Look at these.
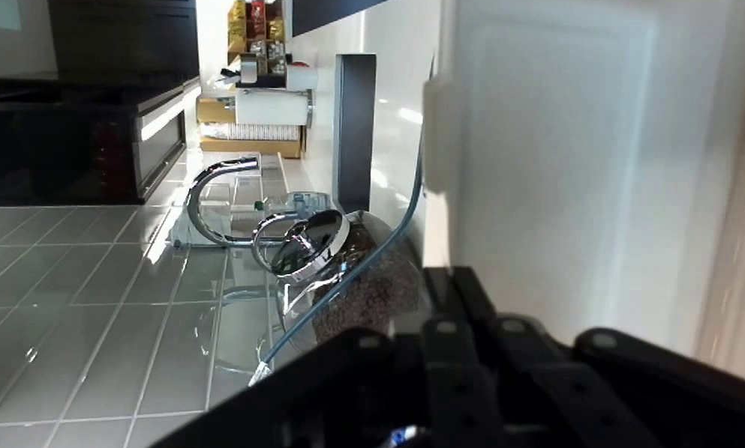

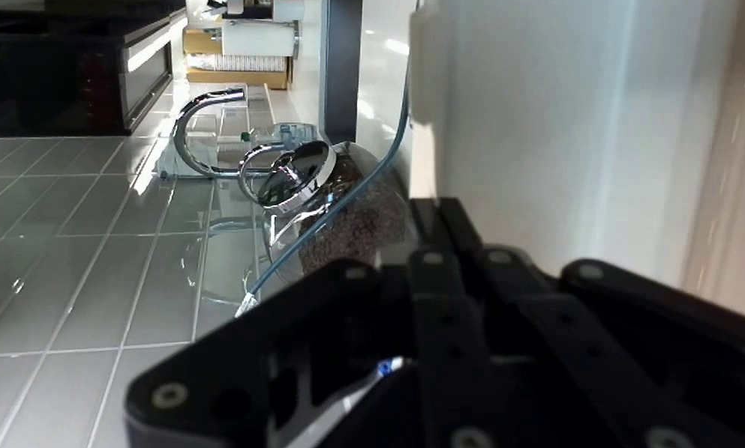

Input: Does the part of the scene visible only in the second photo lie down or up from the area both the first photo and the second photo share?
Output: down
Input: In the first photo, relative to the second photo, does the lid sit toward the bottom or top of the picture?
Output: bottom
